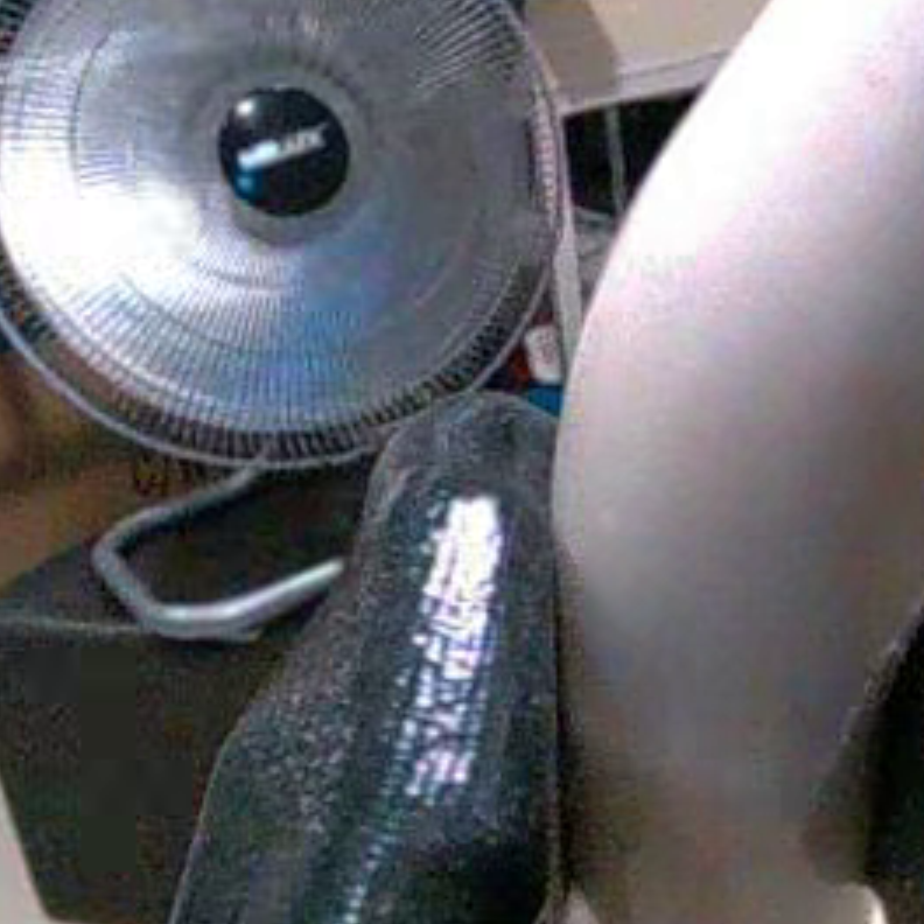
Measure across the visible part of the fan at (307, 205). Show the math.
Actual size ≈ 41.1 cm
Opposite edges: (11, 338), (548, 98)
Size in the image = √((548 - 11)² + (338 - 98)²) = 588 px
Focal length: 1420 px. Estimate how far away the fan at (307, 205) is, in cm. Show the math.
Distance from the camera = focal length × actual size / size in the image = 1420 × 41.1 / 588 = 99.3 cm
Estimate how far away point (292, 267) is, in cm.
98.2
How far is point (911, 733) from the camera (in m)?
0.072
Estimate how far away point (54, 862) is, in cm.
107.7
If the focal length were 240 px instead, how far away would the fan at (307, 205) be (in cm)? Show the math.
Distance from the camera = focal length × actual size / size in the image = 240 × 41.1 / 588 = 16.8 cm
